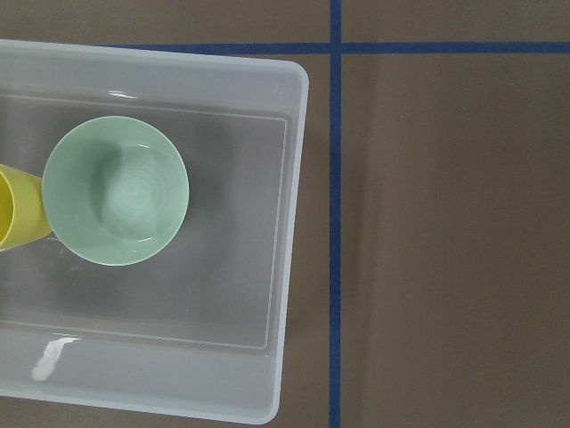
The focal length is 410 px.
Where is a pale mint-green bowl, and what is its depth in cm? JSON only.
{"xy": [116, 189], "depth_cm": 37.4}
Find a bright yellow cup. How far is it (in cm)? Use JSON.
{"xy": [24, 225], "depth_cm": 31.4}
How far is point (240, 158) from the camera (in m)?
0.37
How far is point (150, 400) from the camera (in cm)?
29.5
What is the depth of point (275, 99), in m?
0.34
